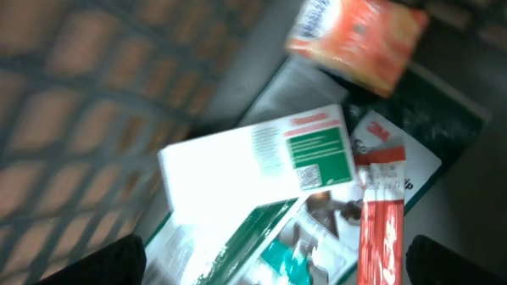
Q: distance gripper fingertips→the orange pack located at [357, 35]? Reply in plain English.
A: The fingertips are 14.1 centimeters from the orange pack located at [357, 35].
